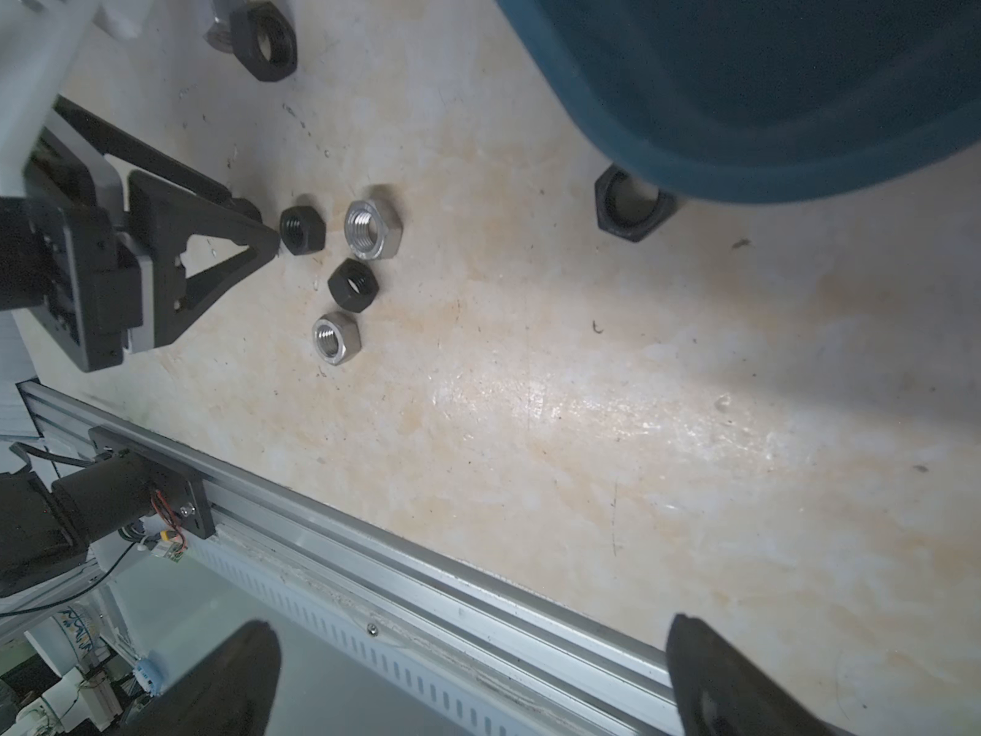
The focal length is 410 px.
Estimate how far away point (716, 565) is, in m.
0.167
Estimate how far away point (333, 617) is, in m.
0.331
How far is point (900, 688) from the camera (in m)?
0.148
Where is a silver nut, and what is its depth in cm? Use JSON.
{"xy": [374, 228], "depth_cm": 19.6}
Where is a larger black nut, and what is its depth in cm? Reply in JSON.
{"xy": [263, 42], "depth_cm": 18.0}
